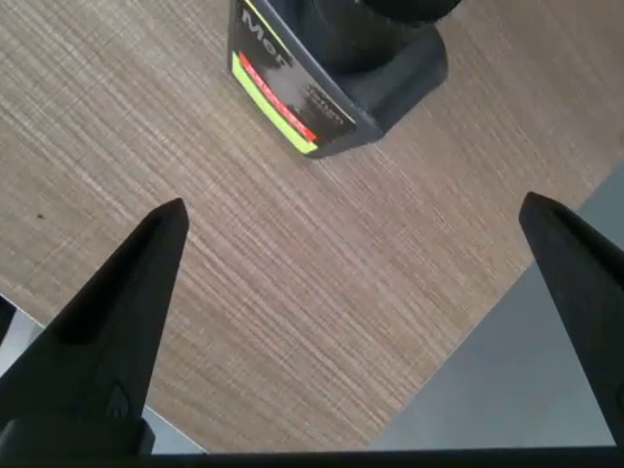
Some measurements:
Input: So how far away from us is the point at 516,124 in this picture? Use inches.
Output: approx. 9.9 in
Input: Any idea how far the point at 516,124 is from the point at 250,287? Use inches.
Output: approx. 7.2 in
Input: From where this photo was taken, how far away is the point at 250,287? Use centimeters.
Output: approx. 22.5 cm
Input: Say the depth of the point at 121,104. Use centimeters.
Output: approx. 20.1 cm
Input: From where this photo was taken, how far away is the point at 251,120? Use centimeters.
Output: approx. 21.5 cm
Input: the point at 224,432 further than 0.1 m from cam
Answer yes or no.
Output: yes
